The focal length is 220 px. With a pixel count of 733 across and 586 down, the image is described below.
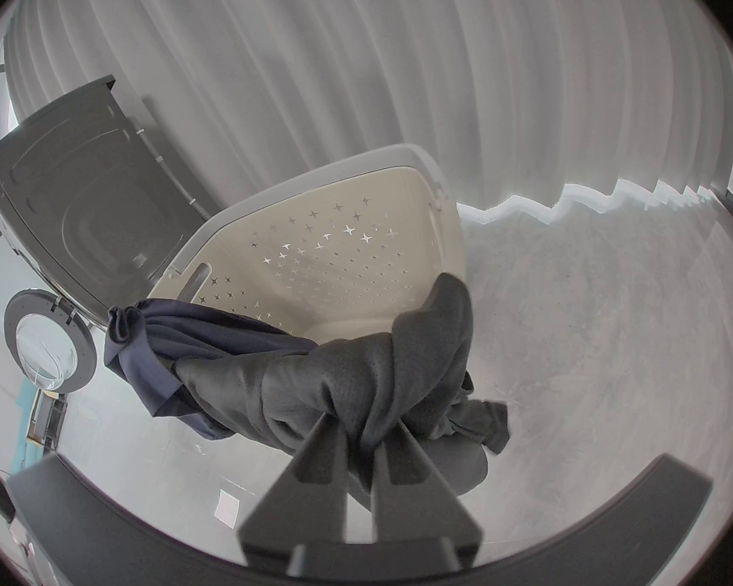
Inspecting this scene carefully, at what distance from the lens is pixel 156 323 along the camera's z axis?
19.6cm

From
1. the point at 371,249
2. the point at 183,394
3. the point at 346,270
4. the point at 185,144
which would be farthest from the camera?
the point at 185,144

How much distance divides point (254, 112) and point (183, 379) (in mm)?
646

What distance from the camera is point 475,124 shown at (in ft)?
1.343

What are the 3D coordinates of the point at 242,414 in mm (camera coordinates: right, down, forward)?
(-83, 84, 127)

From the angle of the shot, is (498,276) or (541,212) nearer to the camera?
(498,276)

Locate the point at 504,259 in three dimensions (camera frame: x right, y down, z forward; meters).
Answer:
(0.348, -0.083, 0.503)

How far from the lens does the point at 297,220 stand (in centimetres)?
30.9

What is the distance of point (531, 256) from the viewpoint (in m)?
0.477

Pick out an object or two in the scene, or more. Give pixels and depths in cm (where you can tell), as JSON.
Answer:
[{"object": "cloth", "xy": [359, 429]}, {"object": "navy garment", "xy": [176, 339], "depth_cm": 19.0}]

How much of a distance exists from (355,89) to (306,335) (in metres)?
0.610

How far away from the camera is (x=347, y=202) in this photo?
0.897ft

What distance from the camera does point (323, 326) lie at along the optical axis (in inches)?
21.31

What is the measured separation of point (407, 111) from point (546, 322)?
53.3 cm

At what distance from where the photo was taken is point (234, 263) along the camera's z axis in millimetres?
361

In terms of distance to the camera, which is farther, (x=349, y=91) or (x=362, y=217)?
(x=349, y=91)

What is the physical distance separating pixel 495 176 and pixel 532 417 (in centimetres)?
56.9

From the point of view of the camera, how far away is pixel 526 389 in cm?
32.2
